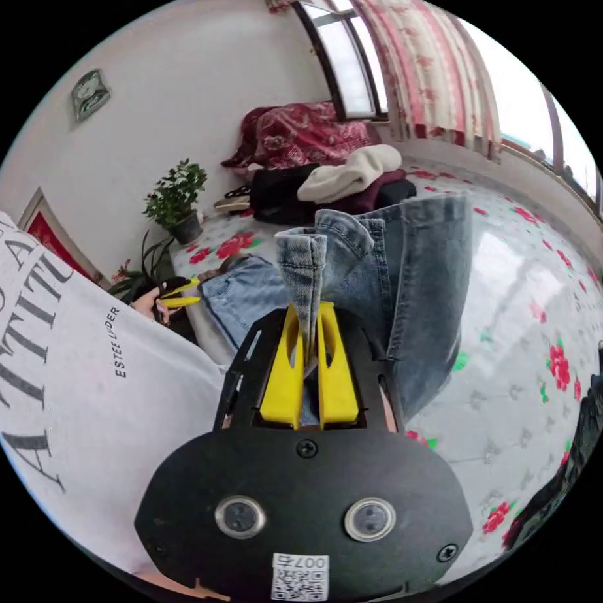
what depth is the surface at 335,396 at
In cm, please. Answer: Roughly 6.2 centimetres.
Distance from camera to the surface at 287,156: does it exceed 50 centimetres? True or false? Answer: true
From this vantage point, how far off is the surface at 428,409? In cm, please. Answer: About 21.8 centimetres from the camera.
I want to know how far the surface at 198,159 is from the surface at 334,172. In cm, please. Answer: They're about 99.5 centimetres apart.
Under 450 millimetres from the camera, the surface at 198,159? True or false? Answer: false
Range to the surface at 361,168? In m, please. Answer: It's 0.387 metres away.
